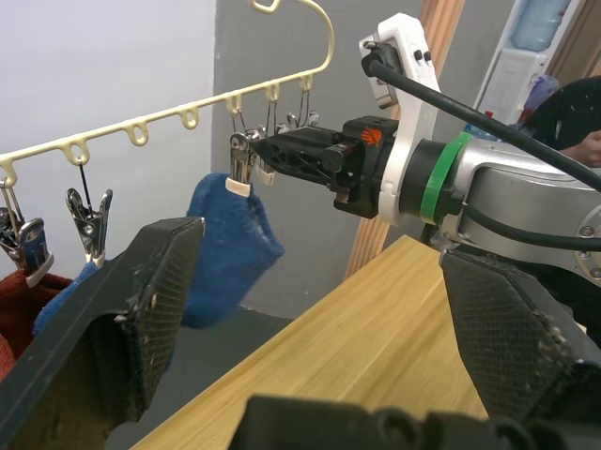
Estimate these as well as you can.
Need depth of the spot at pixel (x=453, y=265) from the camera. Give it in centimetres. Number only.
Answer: 10.2
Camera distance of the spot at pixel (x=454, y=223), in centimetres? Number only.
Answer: 20.7
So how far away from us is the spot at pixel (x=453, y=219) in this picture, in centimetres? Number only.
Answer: 20.7
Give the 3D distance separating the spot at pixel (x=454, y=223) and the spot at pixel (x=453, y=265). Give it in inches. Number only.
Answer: 4.5
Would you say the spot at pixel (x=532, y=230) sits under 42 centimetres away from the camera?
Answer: yes
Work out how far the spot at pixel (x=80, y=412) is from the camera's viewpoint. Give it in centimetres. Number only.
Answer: 6.7
